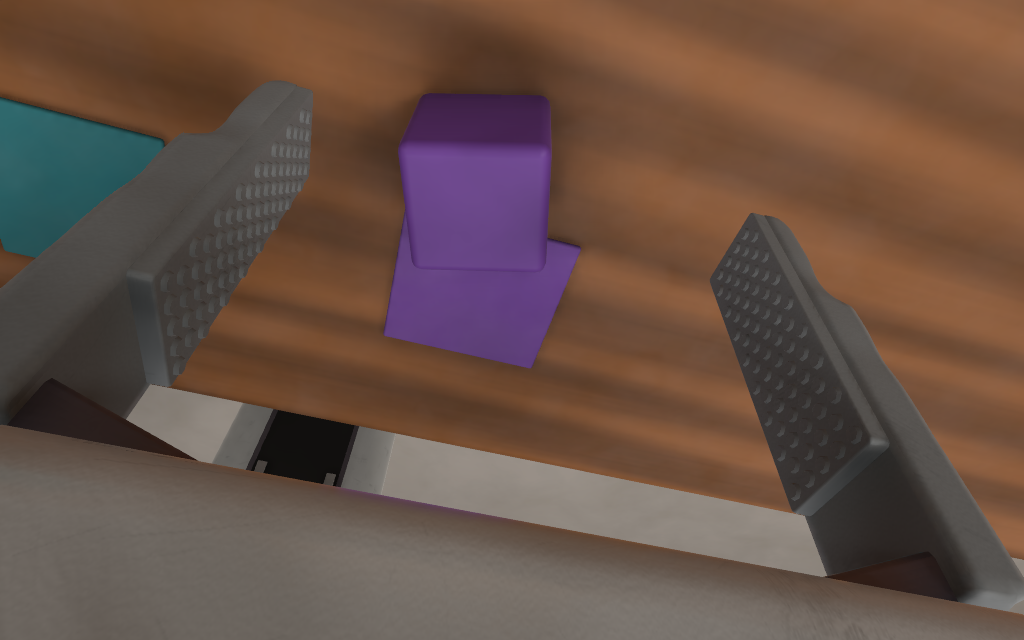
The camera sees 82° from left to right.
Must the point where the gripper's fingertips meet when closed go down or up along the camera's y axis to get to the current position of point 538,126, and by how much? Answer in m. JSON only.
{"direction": "up", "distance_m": 0.035}

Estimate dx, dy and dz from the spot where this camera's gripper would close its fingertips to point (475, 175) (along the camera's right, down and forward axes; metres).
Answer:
(-0.016, -0.017, 0.049)

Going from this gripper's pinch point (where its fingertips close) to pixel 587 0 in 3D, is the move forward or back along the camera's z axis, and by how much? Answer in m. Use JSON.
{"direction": "forward", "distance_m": 0.060}

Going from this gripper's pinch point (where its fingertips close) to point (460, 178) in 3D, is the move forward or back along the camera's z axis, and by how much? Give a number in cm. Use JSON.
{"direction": "forward", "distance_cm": 5.0}

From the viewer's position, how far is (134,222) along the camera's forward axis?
0.266 feet

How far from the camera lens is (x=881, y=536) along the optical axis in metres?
0.089

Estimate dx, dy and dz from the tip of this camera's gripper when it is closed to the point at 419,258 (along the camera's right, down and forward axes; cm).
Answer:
(-3.8, 0.8, 7.1)

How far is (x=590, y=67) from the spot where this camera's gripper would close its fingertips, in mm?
100

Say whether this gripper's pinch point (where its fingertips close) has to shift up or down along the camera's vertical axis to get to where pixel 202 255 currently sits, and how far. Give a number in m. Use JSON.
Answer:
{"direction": "down", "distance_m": 0.021}

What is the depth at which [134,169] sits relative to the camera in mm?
248

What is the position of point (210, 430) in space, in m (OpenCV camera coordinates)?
(-0.843, 0.309, 1.648)

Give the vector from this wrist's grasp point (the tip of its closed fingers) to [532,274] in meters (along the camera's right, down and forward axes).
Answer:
(0.005, 0.009, 0.131)

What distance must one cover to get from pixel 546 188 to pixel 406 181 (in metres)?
0.046

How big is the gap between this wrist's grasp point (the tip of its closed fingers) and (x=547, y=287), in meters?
0.137

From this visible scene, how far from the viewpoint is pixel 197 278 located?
3.50 inches

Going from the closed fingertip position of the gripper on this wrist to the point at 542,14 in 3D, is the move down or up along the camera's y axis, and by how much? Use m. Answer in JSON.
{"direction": "up", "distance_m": 0.076}

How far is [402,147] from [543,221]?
0.053m

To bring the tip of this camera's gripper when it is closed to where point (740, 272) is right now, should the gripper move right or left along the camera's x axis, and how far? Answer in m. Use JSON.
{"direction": "right", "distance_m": 0.050}

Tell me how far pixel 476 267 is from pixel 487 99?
62 mm

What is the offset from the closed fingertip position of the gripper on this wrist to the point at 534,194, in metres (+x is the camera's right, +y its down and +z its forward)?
(0.003, -0.011, 0.053)
